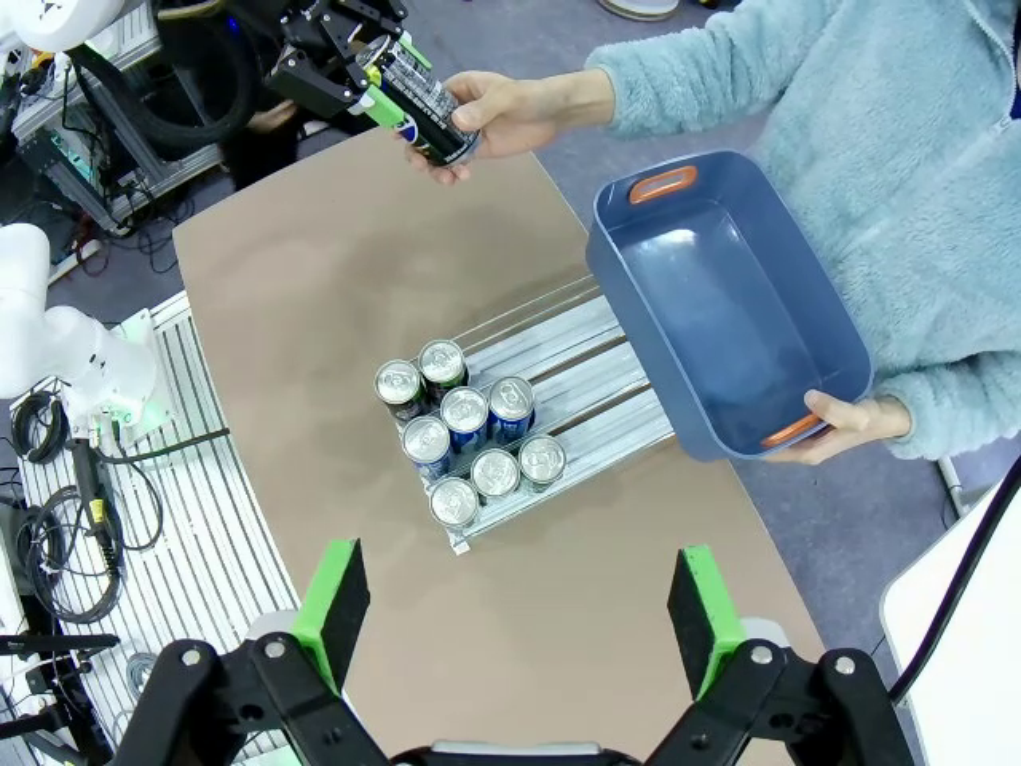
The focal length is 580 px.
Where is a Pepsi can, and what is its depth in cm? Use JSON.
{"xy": [463, 410], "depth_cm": 61.2}
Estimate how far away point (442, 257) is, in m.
0.82
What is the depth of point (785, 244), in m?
0.56
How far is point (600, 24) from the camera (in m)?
2.09
